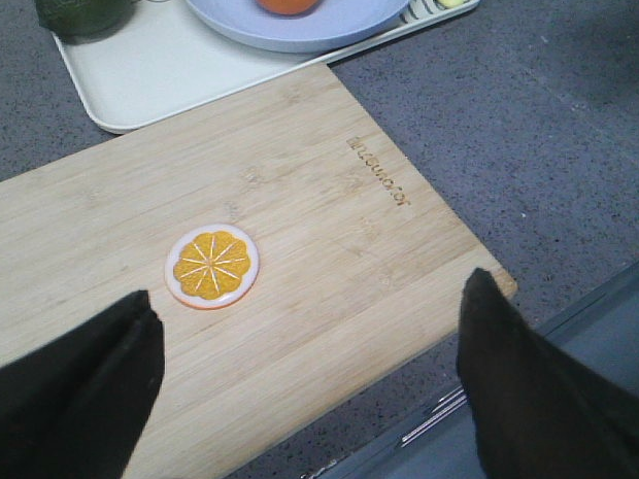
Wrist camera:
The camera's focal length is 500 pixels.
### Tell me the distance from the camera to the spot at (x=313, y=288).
Roughly 31.3 cm.

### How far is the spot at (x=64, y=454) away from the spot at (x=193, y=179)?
That's roughly 29.2 cm.

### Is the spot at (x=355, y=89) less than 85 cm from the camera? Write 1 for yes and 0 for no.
1

